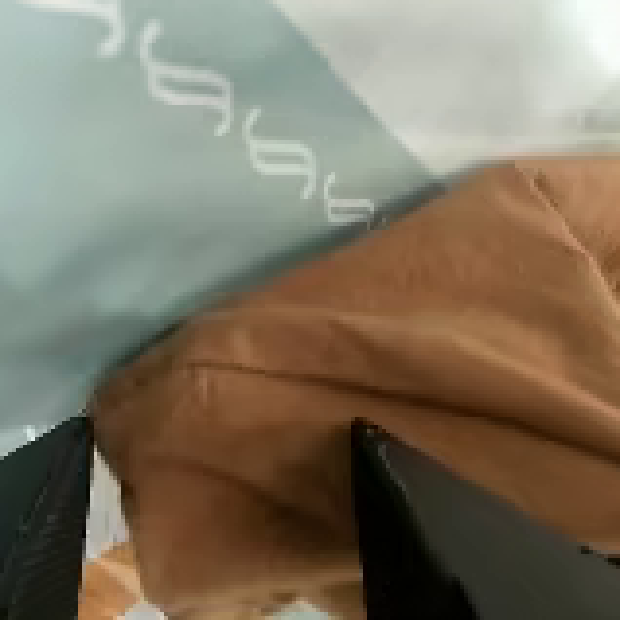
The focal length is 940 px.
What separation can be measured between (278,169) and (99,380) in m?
0.055

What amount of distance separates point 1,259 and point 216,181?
46mm

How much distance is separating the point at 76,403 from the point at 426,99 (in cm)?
10.4

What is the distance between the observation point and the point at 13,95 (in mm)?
131

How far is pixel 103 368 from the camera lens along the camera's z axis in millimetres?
183

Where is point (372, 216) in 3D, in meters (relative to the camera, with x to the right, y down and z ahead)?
(0.015, -0.023, 0.228)

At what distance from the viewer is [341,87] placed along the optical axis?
18.9 centimetres

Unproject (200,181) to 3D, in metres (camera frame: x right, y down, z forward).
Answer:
(-0.020, -0.024, 0.173)

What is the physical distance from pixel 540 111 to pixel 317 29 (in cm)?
10.9

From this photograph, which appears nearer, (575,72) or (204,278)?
(204,278)

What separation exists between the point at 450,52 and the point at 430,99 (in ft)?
0.037

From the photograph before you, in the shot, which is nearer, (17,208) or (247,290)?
(17,208)

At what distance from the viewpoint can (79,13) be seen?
0.132 meters

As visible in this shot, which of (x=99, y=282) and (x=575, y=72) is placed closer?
(x=99, y=282)

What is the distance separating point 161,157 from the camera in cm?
16.1

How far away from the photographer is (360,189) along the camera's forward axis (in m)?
0.217

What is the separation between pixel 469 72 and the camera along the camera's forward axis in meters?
0.223

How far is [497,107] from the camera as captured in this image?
24.3 cm

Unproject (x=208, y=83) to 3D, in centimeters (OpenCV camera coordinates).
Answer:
(-1.7, -3.9, 16.0)

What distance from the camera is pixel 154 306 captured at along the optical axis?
0.184 metres
